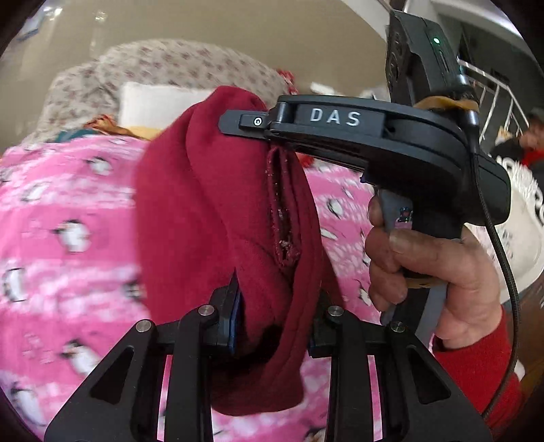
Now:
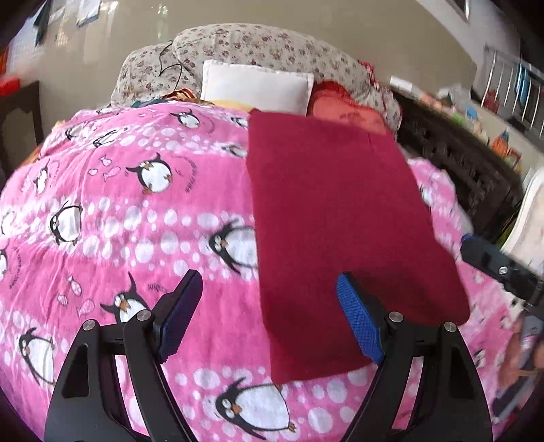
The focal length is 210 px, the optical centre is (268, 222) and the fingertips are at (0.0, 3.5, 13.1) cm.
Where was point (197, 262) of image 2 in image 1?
[119, 309]
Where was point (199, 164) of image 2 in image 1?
[109, 220]
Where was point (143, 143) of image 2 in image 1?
[62, 201]
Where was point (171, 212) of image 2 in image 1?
[92, 269]
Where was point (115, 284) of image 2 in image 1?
[61, 335]
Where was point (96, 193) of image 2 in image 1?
[32, 255]
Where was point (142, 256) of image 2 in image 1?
[79, 308]
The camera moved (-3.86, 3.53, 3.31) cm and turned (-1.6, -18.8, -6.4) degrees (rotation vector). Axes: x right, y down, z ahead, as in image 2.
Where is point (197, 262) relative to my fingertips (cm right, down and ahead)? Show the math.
In image 1: (119, 309)
Lens distortion: too large to triangulate
Depth by eye ≈ 17.0 cm
Right of the camera ≈ -6.1 cm
Down from the camera ≈ 3.5 cm
From the fingertips = (right, down, depth) - fingertips = (-6.1, 3.5, 17.0) - (0.0, 3.5, 13.1) = (-6.1, 0.0, 3.9) cm
Between the fingers? no
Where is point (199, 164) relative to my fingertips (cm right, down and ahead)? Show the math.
In image 1: (109, 220)
Lens distortion: significant, but it mostly cancels in the depth
Without the rotation = (109, 220) rotated by (1.6, 18.8, 6.4) degrees = (199, 203)
Shift in y = 203 - 164 = 39 px
Pixels from centre = 203 - 222 = -19 px
Depth = (focal length × move down - pixels from centre × move ahead) / shift = (210 × 3.53 - (-19) × 3.31) / 39 = (741.3 - (-62.89)) / 39 = 804.19 / 39 = 20.6 cm
Right of the camera ≈ -7.3 cm
Down from the camera ≈ -6.0 cm
From the fingertips = (right, down, depth) - fingertips = (-7.3, -6.0, 20.6) - (0.0, 3.5, 13.1) = (-7.3, -9.5, 7.5) cm
Between the fingers? no
